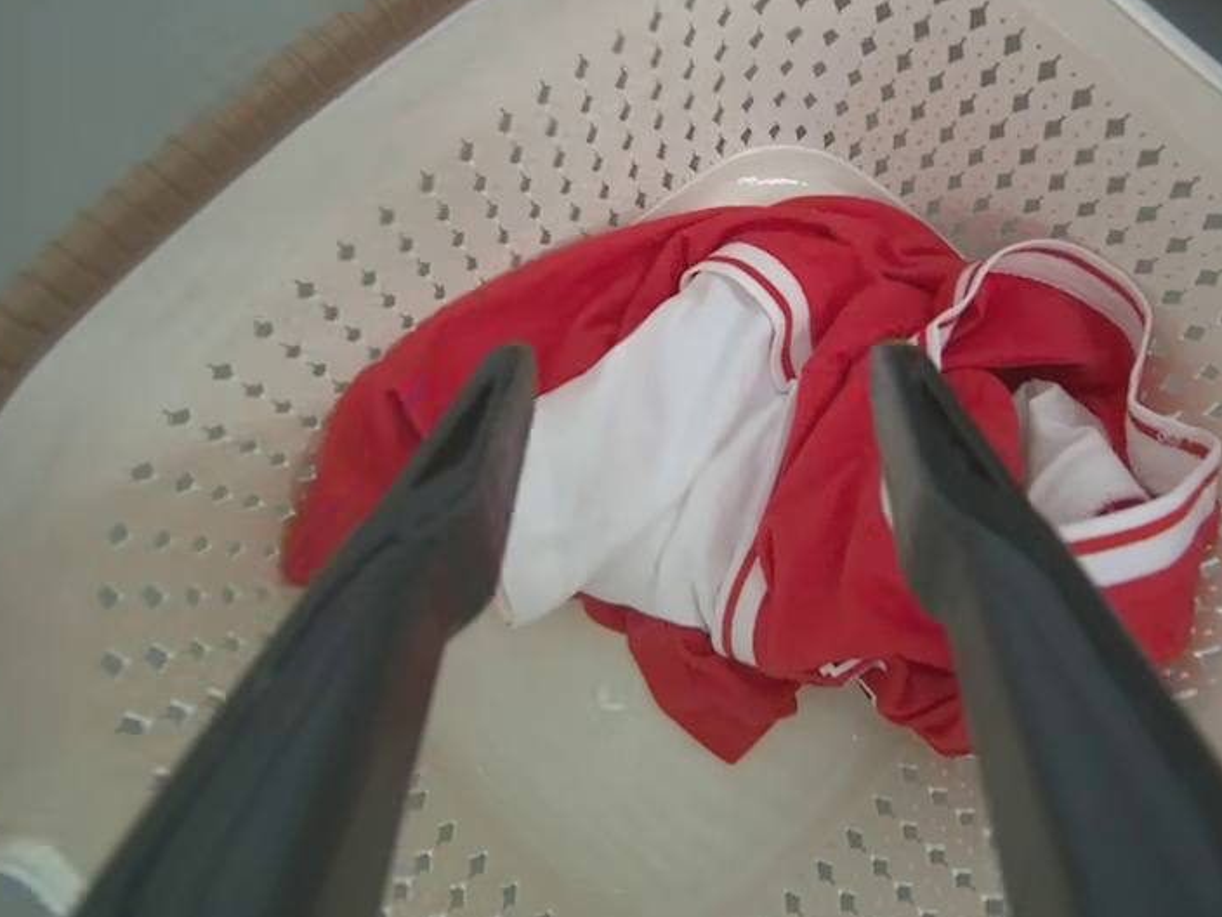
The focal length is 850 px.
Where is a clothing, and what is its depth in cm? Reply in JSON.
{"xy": [702, 518], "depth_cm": 22.3}
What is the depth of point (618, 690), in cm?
25.8
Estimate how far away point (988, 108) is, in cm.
25.5
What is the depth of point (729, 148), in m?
0.304
